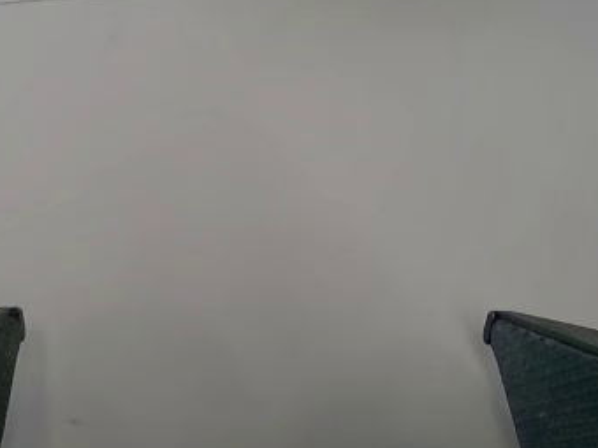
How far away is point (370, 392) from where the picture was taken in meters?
0.10

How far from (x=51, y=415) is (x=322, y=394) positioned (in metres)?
0.04

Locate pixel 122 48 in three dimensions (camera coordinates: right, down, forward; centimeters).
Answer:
(-4.5, -4.5, 17.6)

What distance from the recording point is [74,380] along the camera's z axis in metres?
0.10

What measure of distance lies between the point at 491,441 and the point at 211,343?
0.142 feet

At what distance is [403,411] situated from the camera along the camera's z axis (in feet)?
0.34

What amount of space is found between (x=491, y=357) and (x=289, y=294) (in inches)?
1.31

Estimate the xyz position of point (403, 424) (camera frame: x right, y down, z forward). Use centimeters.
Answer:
(1.5, 2.9, 10.1)

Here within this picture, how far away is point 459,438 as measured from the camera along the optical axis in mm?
101

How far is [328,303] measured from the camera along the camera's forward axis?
116 mm

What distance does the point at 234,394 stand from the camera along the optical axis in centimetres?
10.2

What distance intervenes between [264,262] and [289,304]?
10mm

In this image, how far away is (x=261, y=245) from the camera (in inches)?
4.89

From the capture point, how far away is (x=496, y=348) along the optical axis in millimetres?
96

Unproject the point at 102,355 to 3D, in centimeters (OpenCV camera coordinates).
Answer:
(-3.0, 2.0, 10.3)

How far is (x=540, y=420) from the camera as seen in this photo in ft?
0.29

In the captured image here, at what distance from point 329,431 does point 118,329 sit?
3.6cm
